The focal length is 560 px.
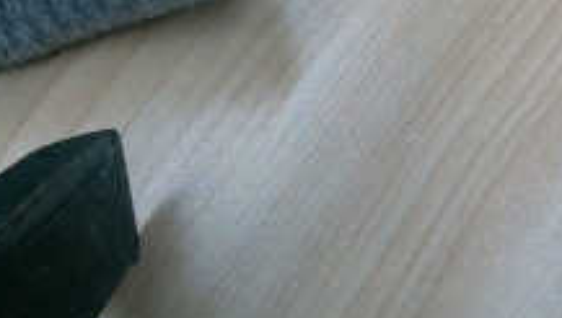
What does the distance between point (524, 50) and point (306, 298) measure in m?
0.063

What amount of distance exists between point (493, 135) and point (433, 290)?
31 mm

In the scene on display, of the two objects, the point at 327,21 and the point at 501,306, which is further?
the point at 327,21

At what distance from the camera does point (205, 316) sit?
0.306ft

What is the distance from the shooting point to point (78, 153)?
0.253 feet

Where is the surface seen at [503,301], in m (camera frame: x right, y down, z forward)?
(0.036, 0.023, 0.087)

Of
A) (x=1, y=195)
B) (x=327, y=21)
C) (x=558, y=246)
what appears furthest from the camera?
(x=327, y=21)

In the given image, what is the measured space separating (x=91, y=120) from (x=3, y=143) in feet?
0.053

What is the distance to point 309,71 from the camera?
0.109 m

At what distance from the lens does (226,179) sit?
0.102 m

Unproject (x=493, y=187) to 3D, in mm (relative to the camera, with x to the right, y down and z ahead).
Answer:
(37, 5, 95)

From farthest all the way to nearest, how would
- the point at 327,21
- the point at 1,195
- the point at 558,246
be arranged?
the point at 327,21 → the point at 558,246 → the point at 1,195

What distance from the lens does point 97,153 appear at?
80 millimetres

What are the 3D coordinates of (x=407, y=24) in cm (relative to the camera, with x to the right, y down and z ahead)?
(2.5, -2.7, 11.0)

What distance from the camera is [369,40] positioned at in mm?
110

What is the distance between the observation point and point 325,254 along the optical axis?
94 mm

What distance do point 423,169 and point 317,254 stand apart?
0.95 inches

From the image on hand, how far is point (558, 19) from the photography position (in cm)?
10.6

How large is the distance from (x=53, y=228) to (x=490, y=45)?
82 millimetres

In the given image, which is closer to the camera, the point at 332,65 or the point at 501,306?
the point at 501,306

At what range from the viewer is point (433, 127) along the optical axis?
0.330ft

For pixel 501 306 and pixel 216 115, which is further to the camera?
pixel 216 115
